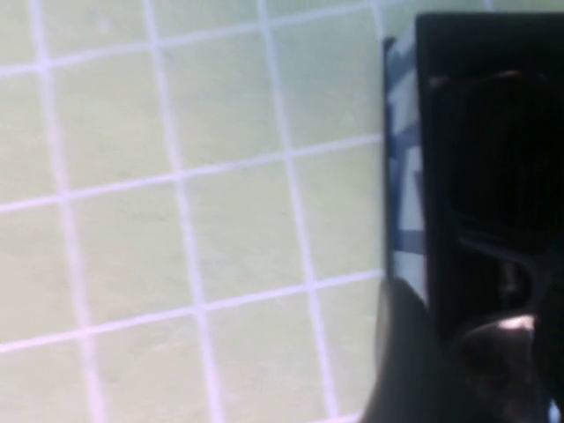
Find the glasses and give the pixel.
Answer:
(498,349)

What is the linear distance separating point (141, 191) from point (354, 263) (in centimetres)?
8.3

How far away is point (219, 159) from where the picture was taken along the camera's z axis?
19.7cm

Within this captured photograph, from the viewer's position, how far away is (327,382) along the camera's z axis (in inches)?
7.72

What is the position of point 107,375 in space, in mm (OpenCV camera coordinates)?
(-62, 55, 194)

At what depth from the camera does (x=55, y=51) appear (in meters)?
0.201

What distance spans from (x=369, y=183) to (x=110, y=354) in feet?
0.370

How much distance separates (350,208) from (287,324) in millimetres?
49

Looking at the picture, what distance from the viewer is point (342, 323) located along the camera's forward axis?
0.196 metres

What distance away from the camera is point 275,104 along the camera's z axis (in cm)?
19.8

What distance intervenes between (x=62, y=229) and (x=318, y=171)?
9.6 centimetres

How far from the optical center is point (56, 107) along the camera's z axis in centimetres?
19.9

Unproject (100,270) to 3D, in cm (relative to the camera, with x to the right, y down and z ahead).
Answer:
(-6.5, 1.7, 19.5)

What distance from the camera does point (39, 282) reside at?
19.5 centimetres

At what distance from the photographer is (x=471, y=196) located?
18.2 centimetres
